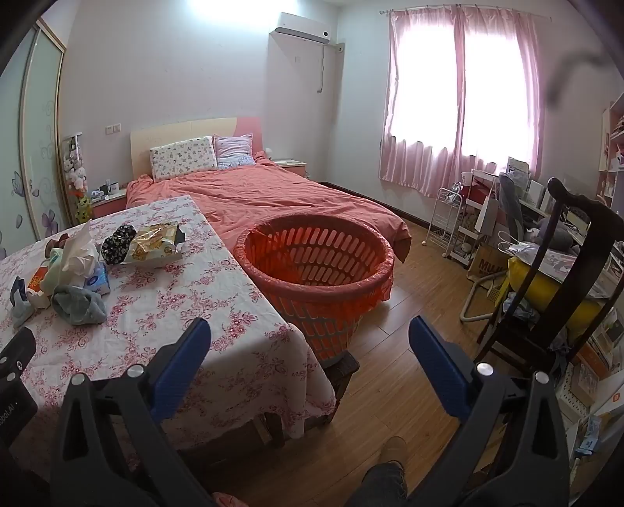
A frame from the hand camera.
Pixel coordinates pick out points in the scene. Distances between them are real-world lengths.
A straight line from the point at column 380, row 349 to the point at column 392, row 298 would be 1.4 ft long.
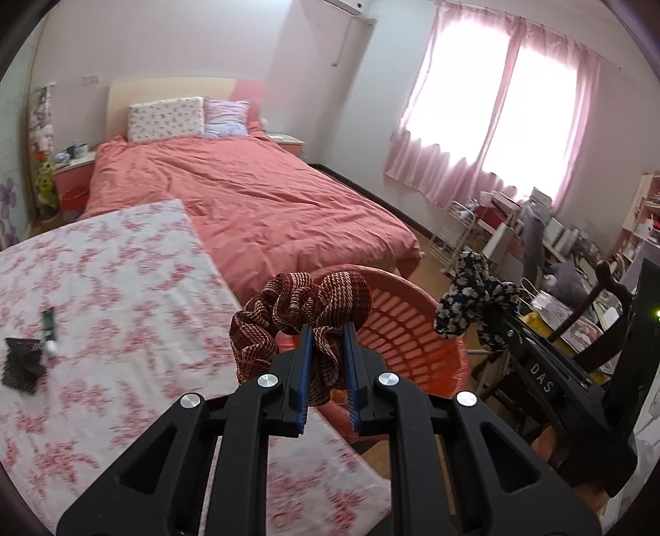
A straight line from the point at column 240, row 291 to the point at column 383, row 482 would be 1.9 ft long.
